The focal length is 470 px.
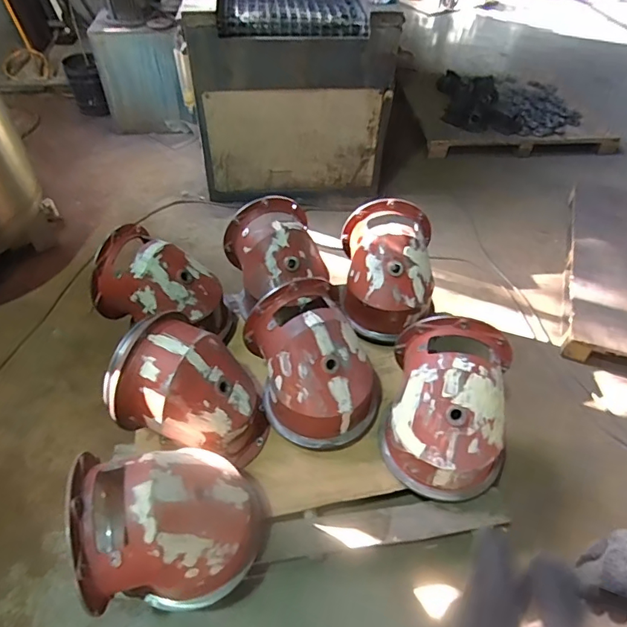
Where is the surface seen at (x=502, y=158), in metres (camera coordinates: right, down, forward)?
(1.041, -0.851, 2.589)

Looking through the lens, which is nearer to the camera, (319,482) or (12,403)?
(319,482)

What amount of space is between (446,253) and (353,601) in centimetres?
147.0

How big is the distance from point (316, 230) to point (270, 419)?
3.340ft

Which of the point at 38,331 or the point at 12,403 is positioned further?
the point at 38,331

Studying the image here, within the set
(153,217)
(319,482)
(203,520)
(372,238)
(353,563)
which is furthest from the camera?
(153,217)

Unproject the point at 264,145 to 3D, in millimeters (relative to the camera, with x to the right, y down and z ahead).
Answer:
(-229, -783, 2192)

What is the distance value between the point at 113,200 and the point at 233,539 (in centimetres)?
197.2

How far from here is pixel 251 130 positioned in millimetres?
2132

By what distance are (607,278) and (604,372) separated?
0.390 meters

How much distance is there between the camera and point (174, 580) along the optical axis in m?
1.015

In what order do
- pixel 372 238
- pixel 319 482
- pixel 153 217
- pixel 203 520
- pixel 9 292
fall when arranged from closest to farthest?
pixel 203 520
pixel 319 482
pixel 372 238
pixel 9 292
pixel 153 217

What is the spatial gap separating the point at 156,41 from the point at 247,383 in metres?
2.078

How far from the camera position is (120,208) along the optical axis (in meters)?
2.442

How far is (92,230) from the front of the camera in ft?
7.670

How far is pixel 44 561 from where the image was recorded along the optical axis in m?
1.331

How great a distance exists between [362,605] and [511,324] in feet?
3.987

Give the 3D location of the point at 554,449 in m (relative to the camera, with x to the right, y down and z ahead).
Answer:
(0.818, 0.460, 1.597)

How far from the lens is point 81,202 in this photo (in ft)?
8.011

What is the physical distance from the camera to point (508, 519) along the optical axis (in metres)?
1.392

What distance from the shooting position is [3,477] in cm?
148.0

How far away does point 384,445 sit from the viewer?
4.637 feet

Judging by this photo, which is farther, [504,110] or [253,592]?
[504,110]
